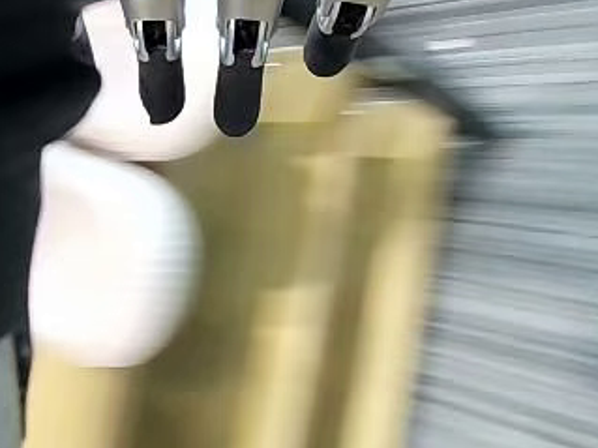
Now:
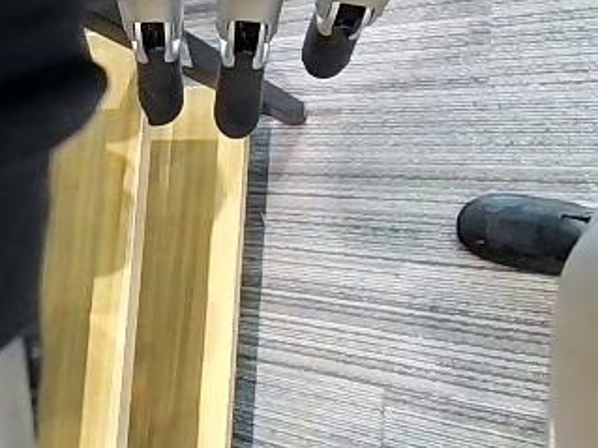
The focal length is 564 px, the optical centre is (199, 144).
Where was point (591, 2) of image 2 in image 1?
out of view
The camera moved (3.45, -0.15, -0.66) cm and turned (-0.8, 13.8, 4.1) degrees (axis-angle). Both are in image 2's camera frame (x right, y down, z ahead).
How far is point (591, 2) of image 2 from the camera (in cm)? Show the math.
In image 1: out of view, so can't triangulate
Depth ≈ 49.4 cm
